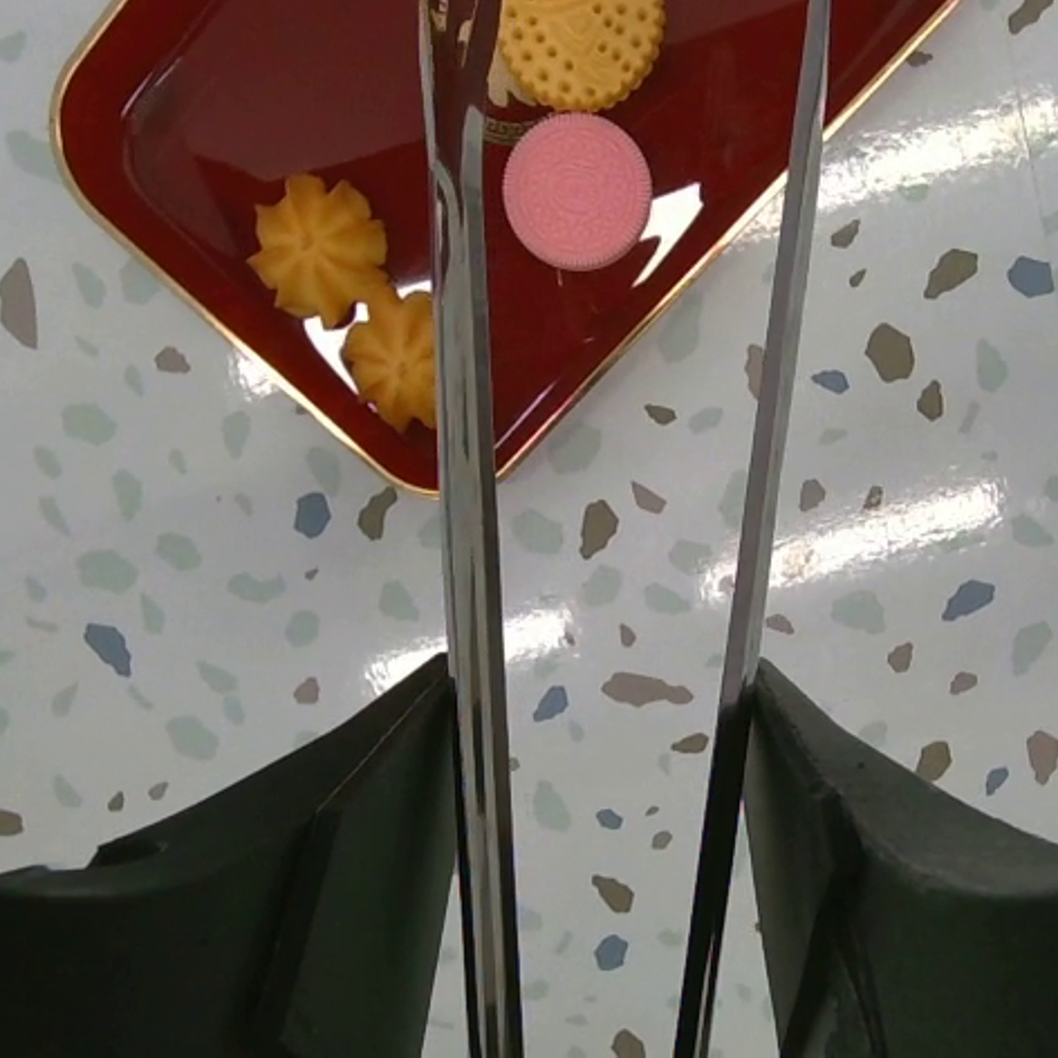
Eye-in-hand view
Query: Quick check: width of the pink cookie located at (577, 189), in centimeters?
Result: 4.4 cm.
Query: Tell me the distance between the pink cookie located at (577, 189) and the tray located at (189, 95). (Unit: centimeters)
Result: 12.1 cm.
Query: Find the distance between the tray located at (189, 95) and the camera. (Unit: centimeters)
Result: 26.1 cm.
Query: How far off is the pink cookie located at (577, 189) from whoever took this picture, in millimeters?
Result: 259 mm.
